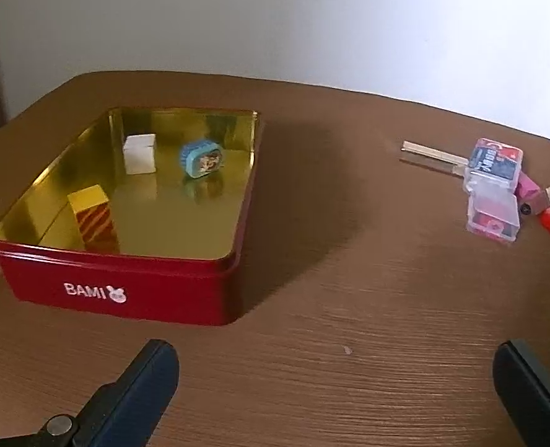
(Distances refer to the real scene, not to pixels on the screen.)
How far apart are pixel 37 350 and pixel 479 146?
48.7 centimetres

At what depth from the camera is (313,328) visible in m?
0.246

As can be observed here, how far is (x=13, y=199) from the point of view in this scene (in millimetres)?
335

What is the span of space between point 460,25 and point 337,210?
440mm

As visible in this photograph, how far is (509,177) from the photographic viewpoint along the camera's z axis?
363 millimetres

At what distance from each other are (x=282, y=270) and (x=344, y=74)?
1.494 ft

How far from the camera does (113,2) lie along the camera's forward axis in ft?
1.904

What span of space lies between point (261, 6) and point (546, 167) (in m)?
0.531

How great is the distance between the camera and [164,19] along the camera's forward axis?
1.957ft

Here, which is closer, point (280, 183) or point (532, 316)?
point (532, 316)

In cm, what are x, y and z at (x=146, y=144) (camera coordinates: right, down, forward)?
(-12.9, -7.8, 36.0)

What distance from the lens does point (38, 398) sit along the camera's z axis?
0.612ft

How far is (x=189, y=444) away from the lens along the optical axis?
0.587 feet

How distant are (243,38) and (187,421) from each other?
0.592m

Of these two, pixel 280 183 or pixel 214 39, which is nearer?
pixel 280 183

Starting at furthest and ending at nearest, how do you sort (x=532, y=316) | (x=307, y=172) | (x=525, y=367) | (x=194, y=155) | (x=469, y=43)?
(x=469, y=43)
(x=307, y=172)
(x=194, y=155)
(x=532, y=316)
(x=525, y=367)

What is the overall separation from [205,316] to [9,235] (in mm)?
160

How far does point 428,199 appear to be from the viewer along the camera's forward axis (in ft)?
1.234

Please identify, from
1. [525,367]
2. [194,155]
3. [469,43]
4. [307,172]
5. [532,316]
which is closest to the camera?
[525,367]

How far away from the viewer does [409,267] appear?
0.295m

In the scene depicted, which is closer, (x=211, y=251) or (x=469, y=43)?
(x=211, y=251)

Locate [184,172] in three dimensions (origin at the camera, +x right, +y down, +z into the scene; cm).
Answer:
(-9.3, -5.2, 38.3)

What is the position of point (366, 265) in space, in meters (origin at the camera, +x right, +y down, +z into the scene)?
(0.071, 0.033, 0.294)
